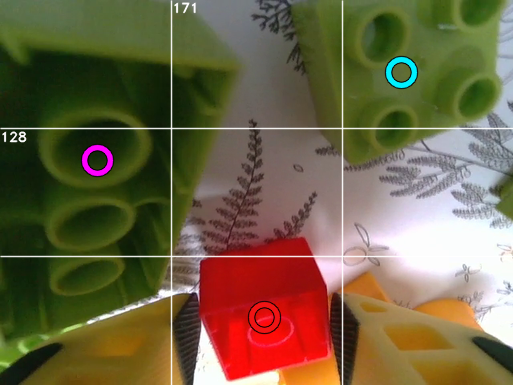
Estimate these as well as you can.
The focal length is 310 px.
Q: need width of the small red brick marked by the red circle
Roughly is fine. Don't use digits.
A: Three centimetres.
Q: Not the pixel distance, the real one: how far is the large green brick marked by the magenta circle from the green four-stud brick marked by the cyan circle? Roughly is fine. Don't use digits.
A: Five centimetres.
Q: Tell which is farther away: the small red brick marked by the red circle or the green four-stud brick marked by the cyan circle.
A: The small red brick.
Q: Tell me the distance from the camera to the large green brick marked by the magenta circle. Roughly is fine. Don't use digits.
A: Five centimetres.
